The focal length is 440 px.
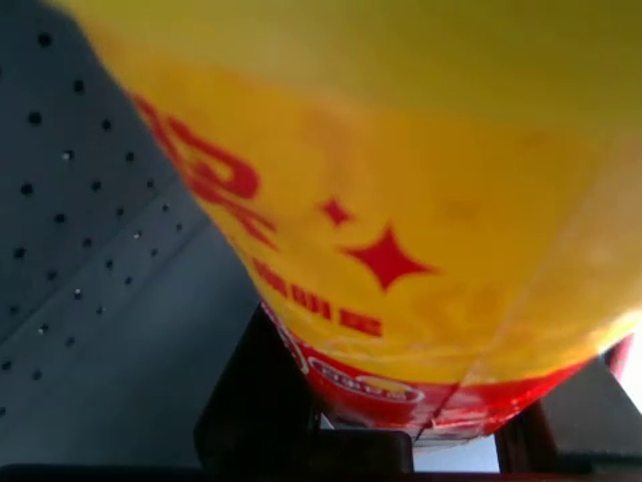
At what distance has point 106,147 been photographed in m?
0.24

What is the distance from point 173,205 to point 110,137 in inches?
2.76

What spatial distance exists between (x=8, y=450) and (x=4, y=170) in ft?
0.55

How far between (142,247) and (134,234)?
13 mm

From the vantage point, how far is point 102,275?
11.03 inches

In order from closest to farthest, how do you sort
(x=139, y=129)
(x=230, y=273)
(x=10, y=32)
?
(x=10, y=32), (x=139, y=129), (x=230, y=273)

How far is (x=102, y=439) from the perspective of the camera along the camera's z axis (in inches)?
10.68

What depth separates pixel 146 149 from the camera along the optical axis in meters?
0.27

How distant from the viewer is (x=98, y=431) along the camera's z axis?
0.896 feet

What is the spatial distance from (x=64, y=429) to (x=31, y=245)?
0.385 ft

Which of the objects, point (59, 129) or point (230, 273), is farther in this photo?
point (230, 273)

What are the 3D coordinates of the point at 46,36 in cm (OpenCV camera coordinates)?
(-11.7, -8.8, 19.9)

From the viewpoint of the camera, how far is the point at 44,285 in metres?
0.25

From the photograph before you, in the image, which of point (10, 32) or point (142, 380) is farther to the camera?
point (142, 380)

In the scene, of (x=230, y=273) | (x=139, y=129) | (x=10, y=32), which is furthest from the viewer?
(x=230, y=273)

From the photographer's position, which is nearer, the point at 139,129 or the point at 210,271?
the point at 139,129

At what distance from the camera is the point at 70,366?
285mm

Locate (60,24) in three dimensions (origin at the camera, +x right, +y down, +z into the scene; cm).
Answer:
(-11.2, -9.3, 19.9)

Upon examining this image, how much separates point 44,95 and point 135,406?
0.18 meters

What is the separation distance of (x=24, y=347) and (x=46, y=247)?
62 mm

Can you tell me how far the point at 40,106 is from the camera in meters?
0.21

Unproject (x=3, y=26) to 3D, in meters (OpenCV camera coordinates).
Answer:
(-0.124, -0.084, 0.183)

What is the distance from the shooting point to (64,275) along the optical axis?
0.845ft
